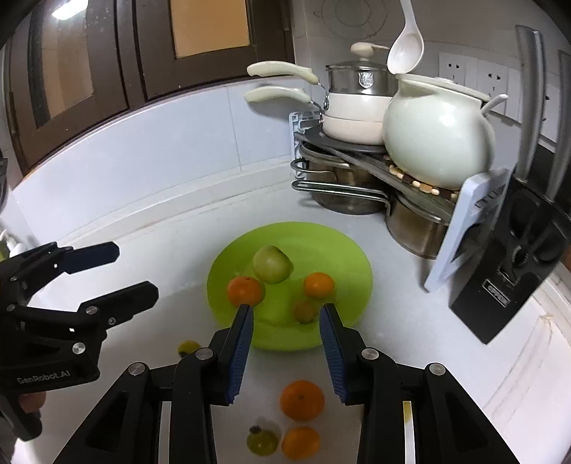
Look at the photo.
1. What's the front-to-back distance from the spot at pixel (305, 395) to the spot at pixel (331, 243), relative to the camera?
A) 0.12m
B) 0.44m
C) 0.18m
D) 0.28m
C
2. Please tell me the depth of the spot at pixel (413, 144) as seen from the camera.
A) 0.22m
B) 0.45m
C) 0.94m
A
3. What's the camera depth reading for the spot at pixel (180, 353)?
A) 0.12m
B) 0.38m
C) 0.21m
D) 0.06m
C
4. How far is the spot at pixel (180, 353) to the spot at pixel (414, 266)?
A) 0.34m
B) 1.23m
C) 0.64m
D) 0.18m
A
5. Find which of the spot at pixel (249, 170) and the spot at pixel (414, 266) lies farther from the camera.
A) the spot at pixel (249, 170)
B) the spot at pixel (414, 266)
A
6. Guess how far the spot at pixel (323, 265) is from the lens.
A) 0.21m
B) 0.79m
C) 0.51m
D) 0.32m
D
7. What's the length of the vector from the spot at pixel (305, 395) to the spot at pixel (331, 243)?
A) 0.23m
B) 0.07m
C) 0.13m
A
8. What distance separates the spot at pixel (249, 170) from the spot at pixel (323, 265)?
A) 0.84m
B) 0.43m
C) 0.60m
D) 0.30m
D
